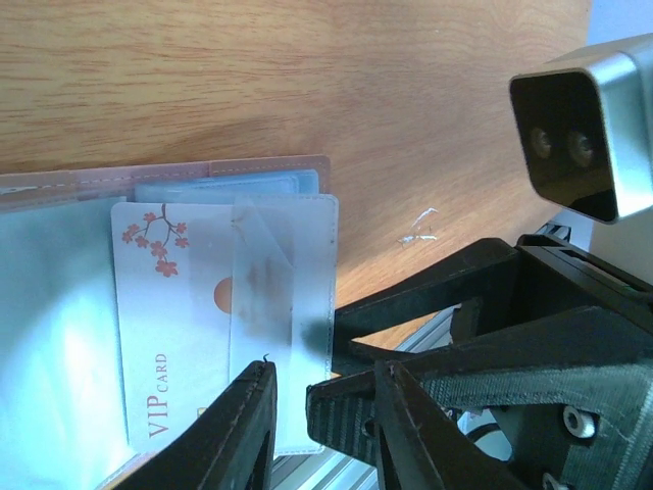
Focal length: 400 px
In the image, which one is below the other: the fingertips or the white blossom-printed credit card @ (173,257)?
the fingertips
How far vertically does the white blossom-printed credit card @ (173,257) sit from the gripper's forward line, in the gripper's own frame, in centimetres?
up by 1.4
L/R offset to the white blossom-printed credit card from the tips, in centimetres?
left by 4.7
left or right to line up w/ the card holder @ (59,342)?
left
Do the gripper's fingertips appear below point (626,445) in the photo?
no
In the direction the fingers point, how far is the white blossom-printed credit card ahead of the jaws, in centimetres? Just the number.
3.6
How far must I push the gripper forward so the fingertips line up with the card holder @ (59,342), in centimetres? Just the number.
1.6
